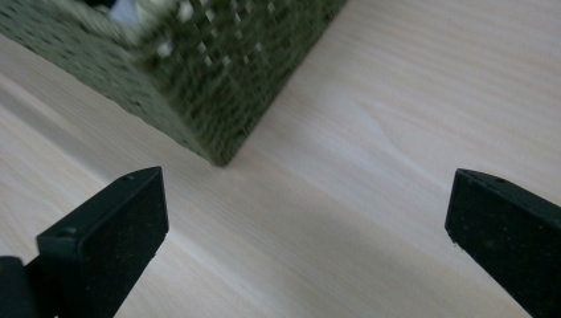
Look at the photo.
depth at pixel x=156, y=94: 0.124 meters
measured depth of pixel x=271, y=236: 0.177 meters
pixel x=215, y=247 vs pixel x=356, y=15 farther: Pixel x=356, y=15
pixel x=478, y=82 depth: 0.196 meters
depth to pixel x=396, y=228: 0.171 meters
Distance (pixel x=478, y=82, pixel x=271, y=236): 0.174 meters
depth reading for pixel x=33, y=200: 0.200 meters
